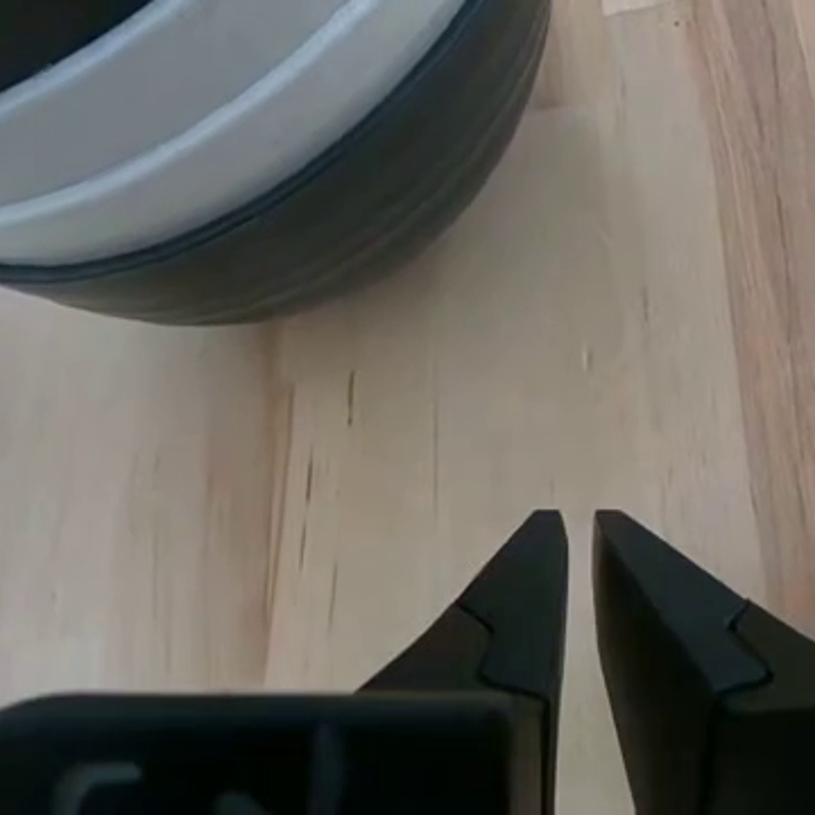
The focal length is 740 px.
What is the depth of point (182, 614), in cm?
17.8
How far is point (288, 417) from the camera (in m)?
0.187
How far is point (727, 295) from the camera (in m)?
0.165
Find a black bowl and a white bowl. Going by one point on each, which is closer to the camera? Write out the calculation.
Black bowl: at (338, 225), depth ≈ 11.7 cm
White bowl: at (78, 121), depth ≈ 9.0 cm
Comparison: 9.0 < 11.7
Closer to the camera: white bowl
